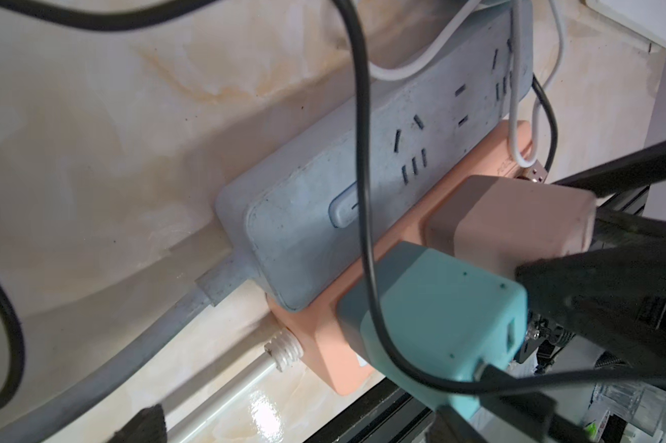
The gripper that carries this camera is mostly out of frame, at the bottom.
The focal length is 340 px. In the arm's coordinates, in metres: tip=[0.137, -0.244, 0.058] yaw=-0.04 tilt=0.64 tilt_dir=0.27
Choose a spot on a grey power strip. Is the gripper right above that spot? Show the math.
Grey power strip: pixel (286, 207)
Where the gripper would land: (219, 348)
Error right in the picture ≈ 0.014 m
Error up in the picture ≈ 0.055 m
Picture right, in the arm's axes = (cos(yaw), sin(yaw)) = (cos(-0.04), sin(-0.04)) = (0.999, -0.040)
Picture up, in the arm's axes = (-sin(yaw), cos(yaw)) = (0.040, 0.999)
Move = error right * picture right + error up * picture up = 0.014 * (0.999, -0.040) + 0.055 * (0.040, 0.999) = (0.016, 0.054) m
New position = tip + move = (0.137, -0.244) + (0.016, 0.054) = (0.153, -0.190) m
Length of the move = sqrt(0.016^2 + 0.054^2) = 0.056 m
Lined up (within 0.02 m)? 0.056 >= 0.02, so no
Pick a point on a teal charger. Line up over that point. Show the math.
Teal charger: pixel (456, 312)
Where the gripper would land: (219, 348)
Error right in the picture ≈ 0.047 m
Error up in the picture ≈ 0.028 m
Picture right, in the arm's axes = (cos(yaw), sin(yaw)) = (cos(-0.04), sin(-0.04)) = (0.999, -0.040)
Picture up, in the arm's axes = (-sin(yaw), cos(yaw)) = (0.040, 0.999)
Move = error right * picture right + error up * picture up = 0.047 * (0.999, -0.040) + 0.028 * (0.040, 0.999) = (0.048, 0.026) m
New position = tip + move = (0.137, -0.244) + (0.048, 0.026) = (0.185, -0.218) m
Length of the move = sqrt(0.048^2 + 0.026^2) = 0.055 m
Already lined up (within 0.02 m)? 0.055 >= 0.02, so no
